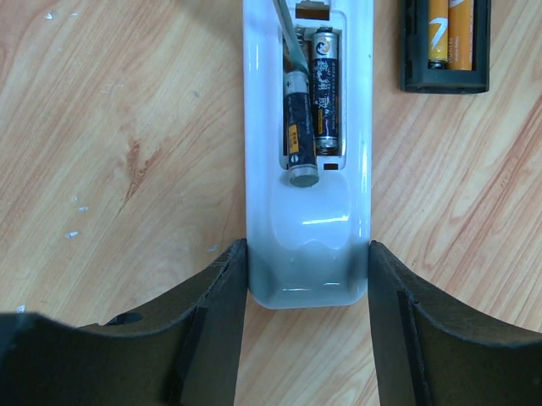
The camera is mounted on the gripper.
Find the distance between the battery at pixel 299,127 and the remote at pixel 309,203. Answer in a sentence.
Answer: I'd say 28 millimetres.
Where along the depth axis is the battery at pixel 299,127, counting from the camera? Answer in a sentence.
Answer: It's roughly 130 millimetres from the lens.
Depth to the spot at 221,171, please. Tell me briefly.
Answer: Around 153 millimetres.
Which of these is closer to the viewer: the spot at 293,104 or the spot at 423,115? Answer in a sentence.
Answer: The spot at 293,104 is closest.
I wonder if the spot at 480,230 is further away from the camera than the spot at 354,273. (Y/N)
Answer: Y
